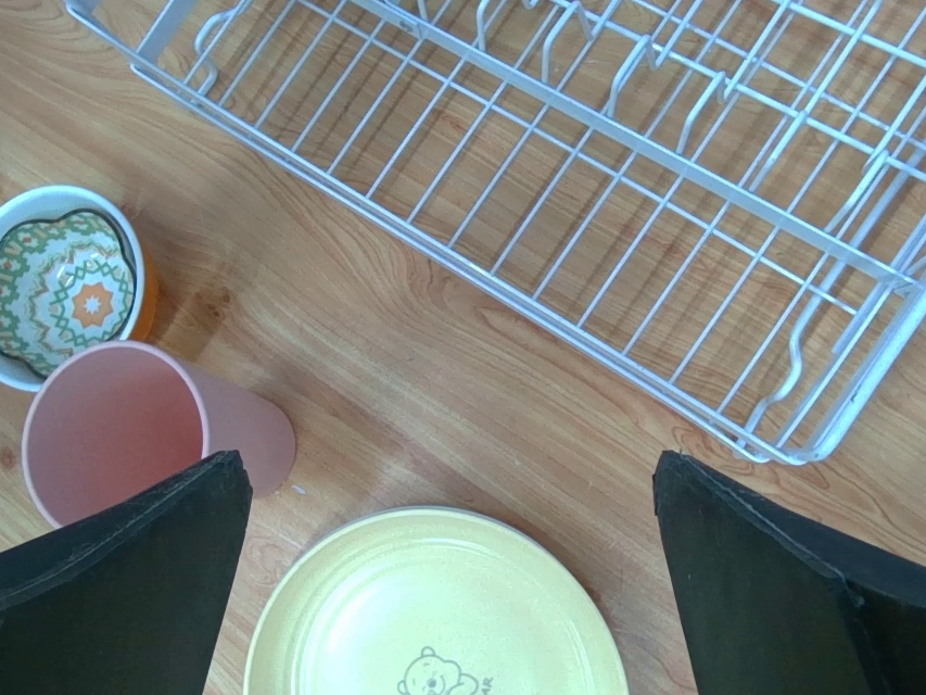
Question: Turning the photo 90 degrees so its right edge becomes the bottom, would the pink tumbler be below or above the gripper?
Answer: above

Question: If you were aiming the camera, would you swing it right or left to put the pink tumbler dead centre?
Answer: left

Question: If the image were rotated 180 degrees, which side would the bowl at 56,278 be on, right or left?
Answer: right

Question: Swinging the camera to the right, is the bowl at 56,278 lost from view earlier or later than the middle of the current shot?
Answer: earlier

